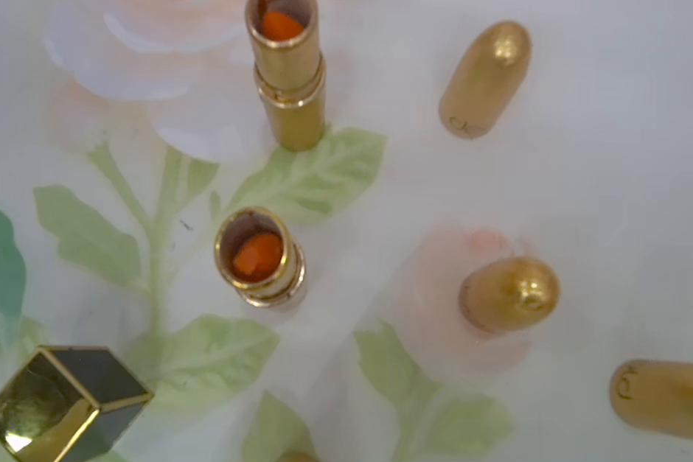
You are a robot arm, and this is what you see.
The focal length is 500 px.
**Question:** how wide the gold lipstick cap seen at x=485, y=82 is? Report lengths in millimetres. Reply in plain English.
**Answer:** Close to 17 millimetres.

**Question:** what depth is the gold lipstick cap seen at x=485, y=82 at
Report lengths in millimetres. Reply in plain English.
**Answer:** Depth: 138 millimetres.

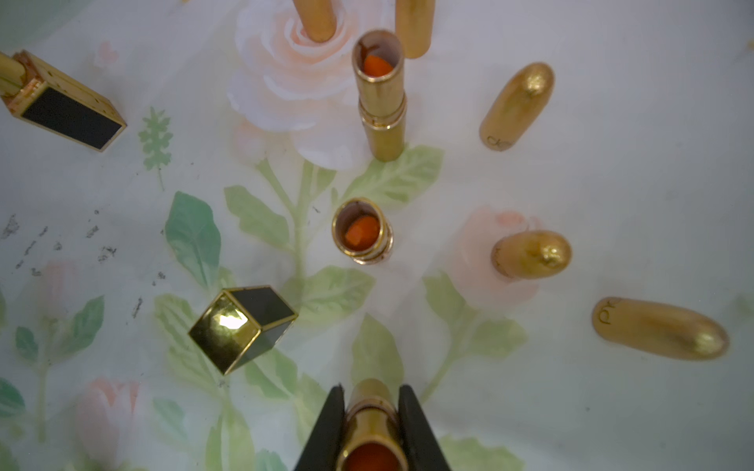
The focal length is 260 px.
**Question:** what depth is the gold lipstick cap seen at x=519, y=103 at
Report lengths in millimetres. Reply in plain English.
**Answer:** Depth: 104 millimetres.

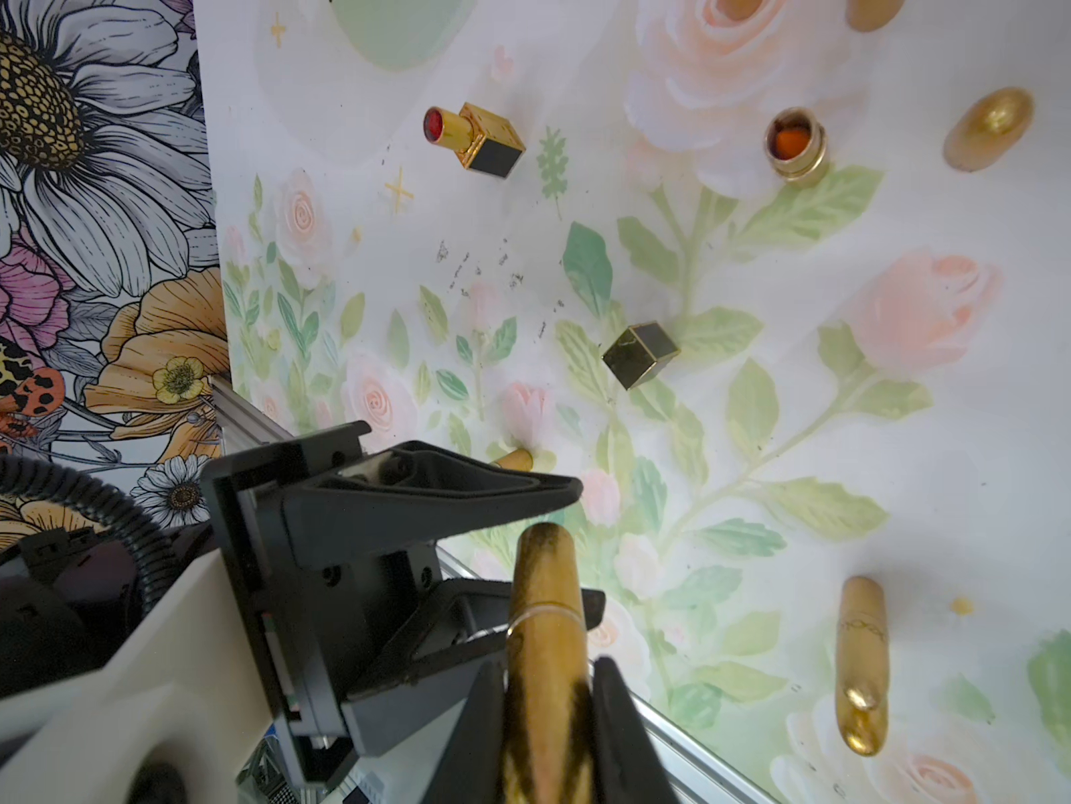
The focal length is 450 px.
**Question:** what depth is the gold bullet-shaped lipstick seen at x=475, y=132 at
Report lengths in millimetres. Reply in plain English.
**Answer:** Depth: 253 millimetres.

